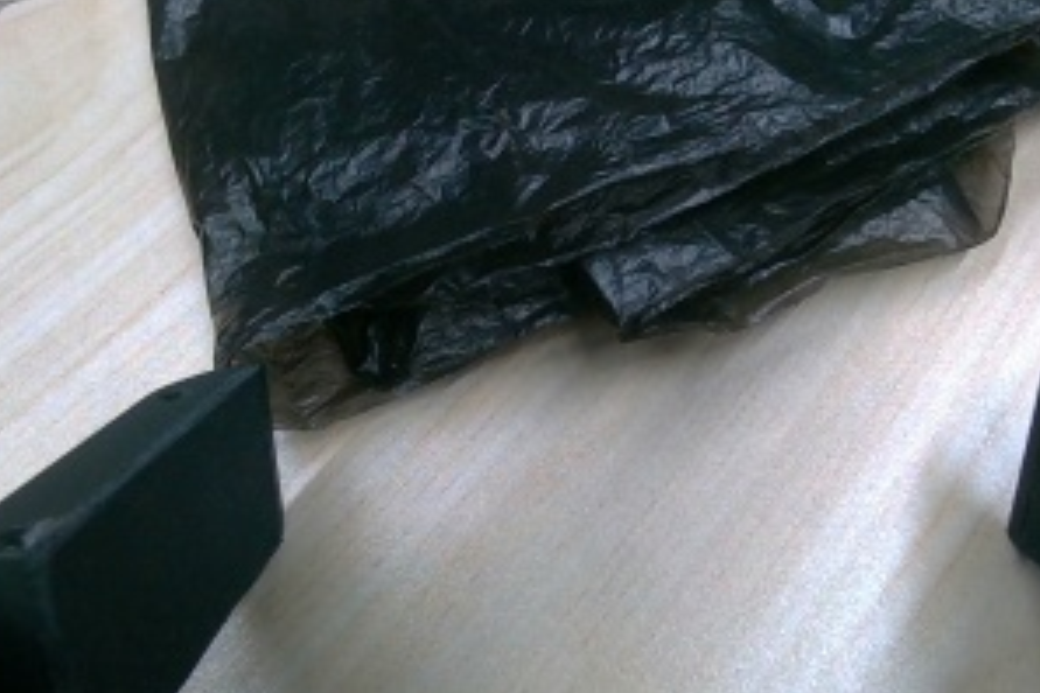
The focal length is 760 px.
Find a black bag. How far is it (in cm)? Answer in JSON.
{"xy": [572, 131], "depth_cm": 9.5}
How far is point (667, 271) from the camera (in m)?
0.094
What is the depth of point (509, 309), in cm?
9.8
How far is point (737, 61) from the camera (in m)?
0.099
